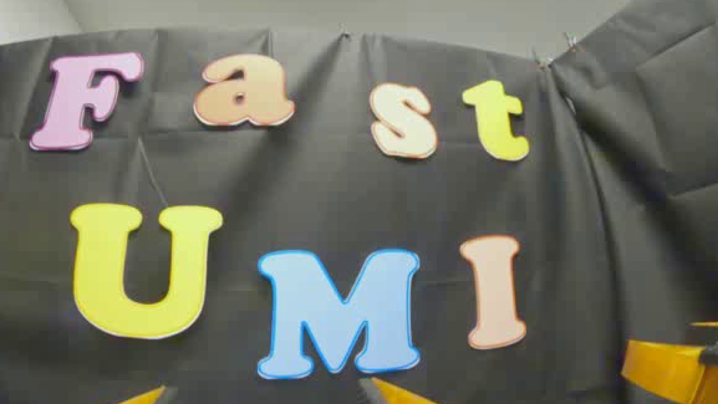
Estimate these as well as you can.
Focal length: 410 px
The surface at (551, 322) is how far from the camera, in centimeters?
approximately 94cm
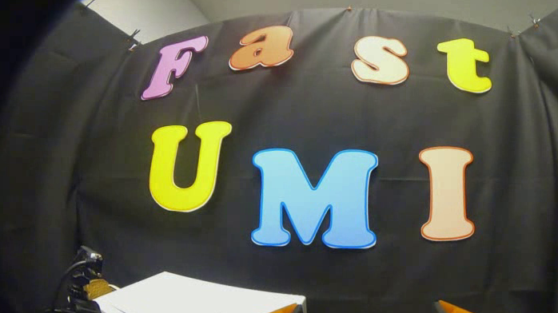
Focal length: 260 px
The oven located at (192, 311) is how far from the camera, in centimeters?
approximately 38cm
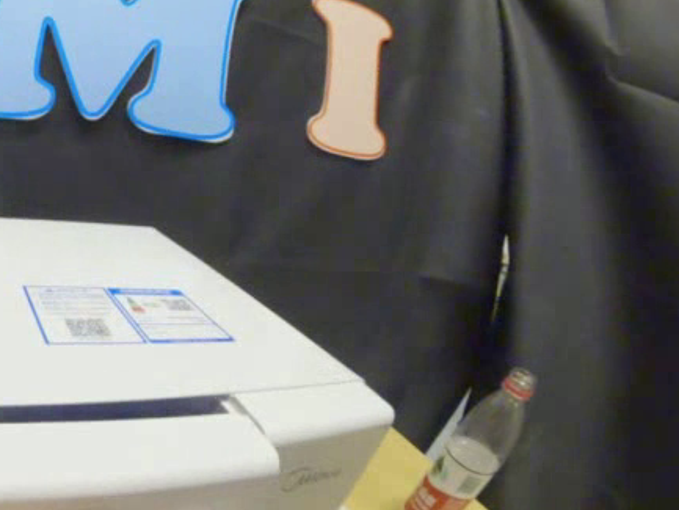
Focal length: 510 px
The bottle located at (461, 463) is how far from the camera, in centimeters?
approximately 47cm
